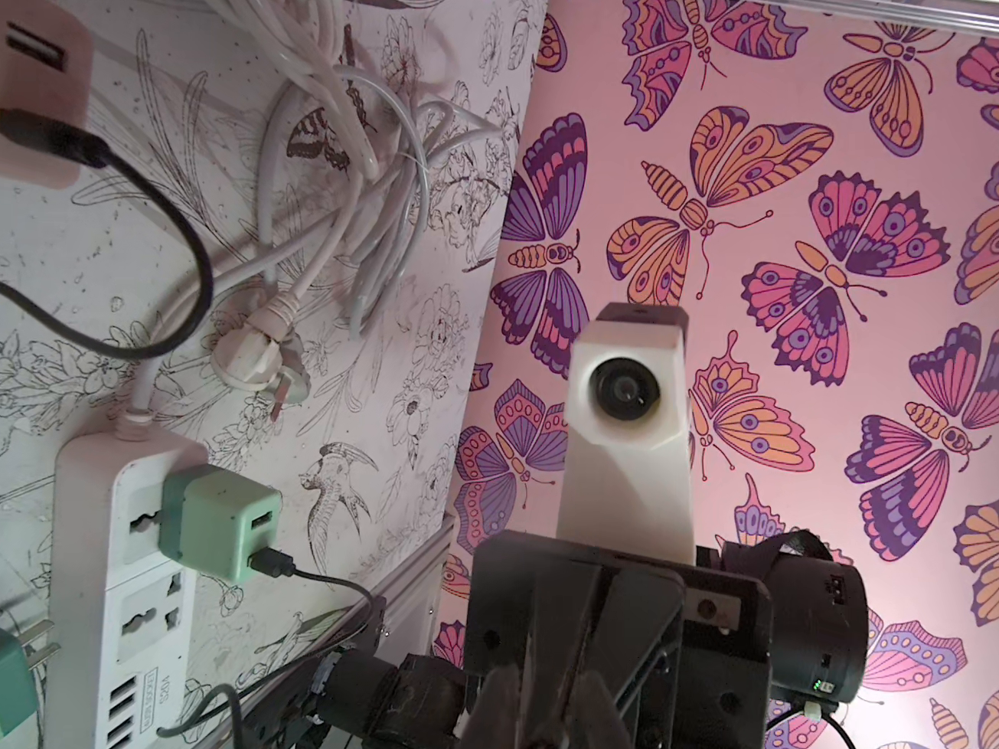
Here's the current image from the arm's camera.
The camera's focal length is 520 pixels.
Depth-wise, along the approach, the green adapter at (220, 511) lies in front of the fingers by 12.7 cm.
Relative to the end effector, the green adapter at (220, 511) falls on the left.
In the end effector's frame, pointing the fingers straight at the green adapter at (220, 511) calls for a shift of 15.0 cm left and 5.7 cm down.
